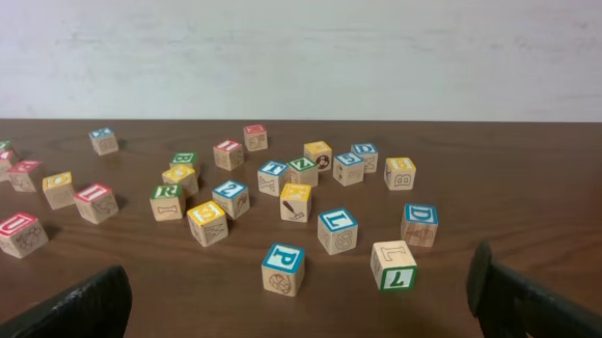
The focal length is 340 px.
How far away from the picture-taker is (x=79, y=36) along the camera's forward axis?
564 millimetres

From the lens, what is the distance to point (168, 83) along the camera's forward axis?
60.2 cm

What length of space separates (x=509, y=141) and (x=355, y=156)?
11.40 inches

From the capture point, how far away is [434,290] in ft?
0.97

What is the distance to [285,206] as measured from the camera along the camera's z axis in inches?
14.63

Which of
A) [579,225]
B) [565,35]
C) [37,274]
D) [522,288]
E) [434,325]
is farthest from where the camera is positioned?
[565,35]

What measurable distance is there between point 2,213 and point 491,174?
2.054 feet

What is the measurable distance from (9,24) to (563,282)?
2.765 feet

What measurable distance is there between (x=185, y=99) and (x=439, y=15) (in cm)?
45.3

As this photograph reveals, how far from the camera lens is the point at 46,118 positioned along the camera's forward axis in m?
0.65

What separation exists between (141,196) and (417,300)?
341 millimetres

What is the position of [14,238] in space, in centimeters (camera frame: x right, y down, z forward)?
(-27.7, 6.8, 31.7)

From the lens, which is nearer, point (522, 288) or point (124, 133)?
point (522, 288)

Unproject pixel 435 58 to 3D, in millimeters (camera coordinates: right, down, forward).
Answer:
(226, -185, 568)

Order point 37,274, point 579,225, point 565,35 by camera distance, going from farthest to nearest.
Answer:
point 565,35 > point 579,225 > point 37,274

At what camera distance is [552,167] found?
1.564 ft

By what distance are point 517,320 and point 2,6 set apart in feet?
2.54

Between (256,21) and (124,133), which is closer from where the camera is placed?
(256,21)

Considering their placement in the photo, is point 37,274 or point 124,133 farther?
point 124,133

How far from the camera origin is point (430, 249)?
34.1 centimetres

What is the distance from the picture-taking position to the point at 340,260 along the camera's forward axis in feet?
1.07

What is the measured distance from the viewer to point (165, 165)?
0.49 metres

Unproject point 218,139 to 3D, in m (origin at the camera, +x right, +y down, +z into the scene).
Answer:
(-0.137, -0.049, 0.561)
